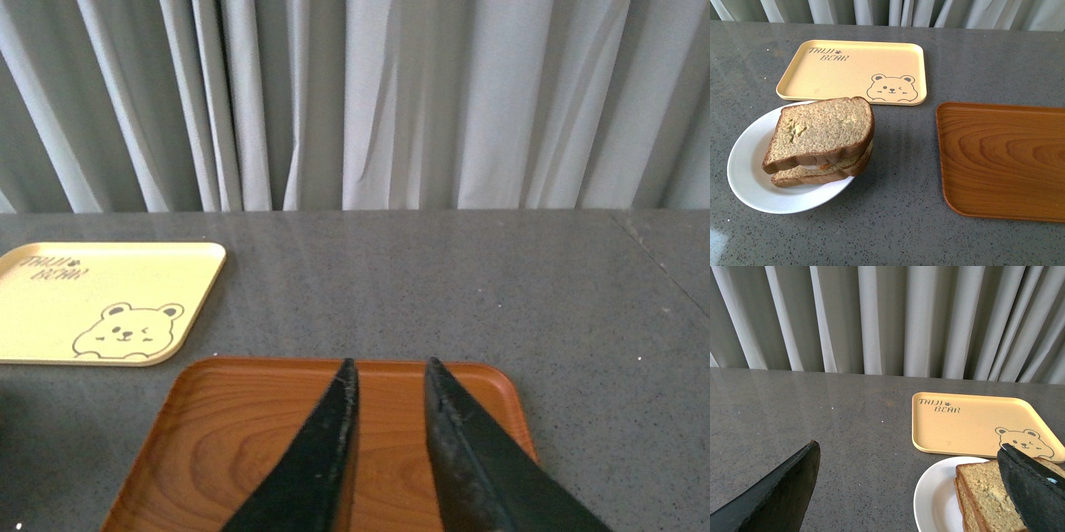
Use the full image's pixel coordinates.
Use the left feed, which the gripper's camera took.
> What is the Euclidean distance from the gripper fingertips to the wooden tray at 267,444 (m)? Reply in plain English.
About 0.288 m straight-line.
